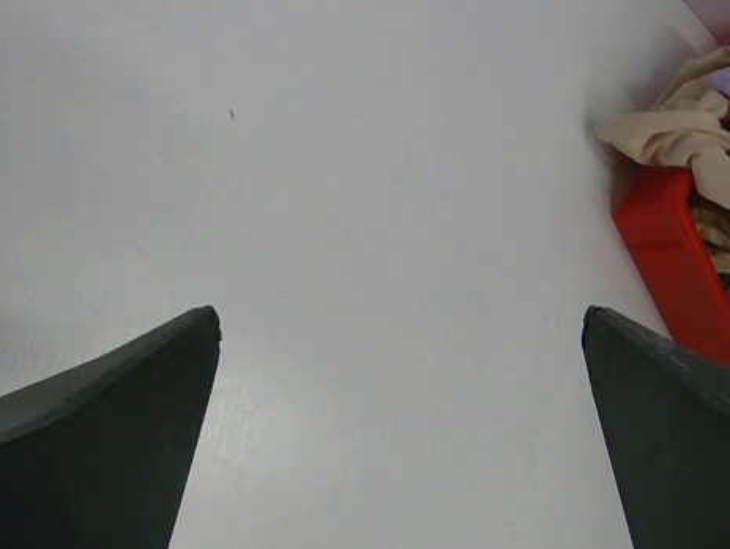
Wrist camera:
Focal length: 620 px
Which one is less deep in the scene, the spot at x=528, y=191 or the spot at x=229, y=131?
The spot at x=229, y=131.
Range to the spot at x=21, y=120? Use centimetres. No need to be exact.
Approximately 29cm.
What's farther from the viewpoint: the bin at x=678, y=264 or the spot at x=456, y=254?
The bin at x=678, y=264.
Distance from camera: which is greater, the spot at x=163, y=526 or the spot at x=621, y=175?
The spot at x=621, y=175.
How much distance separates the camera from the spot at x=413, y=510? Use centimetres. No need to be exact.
Approximately 40cm.
